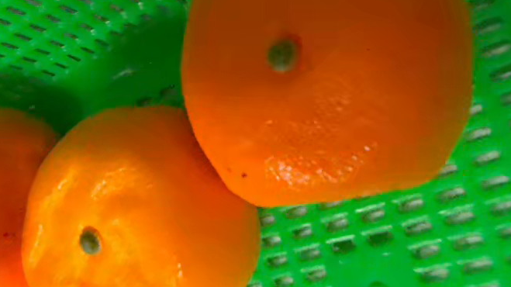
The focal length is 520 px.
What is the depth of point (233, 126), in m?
0.128
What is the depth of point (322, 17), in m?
0.115
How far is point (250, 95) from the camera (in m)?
0.125
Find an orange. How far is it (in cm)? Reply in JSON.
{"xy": [326, 38], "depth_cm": 11.5}
